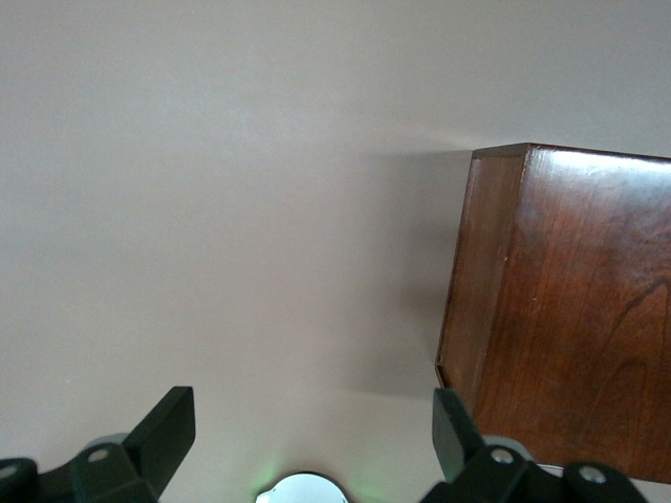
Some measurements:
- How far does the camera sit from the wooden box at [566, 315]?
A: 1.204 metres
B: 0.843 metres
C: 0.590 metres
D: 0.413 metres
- D: 0.413 metres
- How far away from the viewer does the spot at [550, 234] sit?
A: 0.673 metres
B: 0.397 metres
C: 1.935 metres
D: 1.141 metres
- B: 0.397 metres
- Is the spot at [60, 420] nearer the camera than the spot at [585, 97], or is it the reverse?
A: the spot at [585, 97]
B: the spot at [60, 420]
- A: the spot at [585, 97]
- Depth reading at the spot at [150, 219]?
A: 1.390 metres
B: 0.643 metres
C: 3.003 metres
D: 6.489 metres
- B: 0.643 metres
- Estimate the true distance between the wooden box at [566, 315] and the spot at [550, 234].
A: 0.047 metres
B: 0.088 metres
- B: 0.088 metres
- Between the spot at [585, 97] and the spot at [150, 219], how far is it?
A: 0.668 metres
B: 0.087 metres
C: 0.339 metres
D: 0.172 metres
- A: 0.668 metres
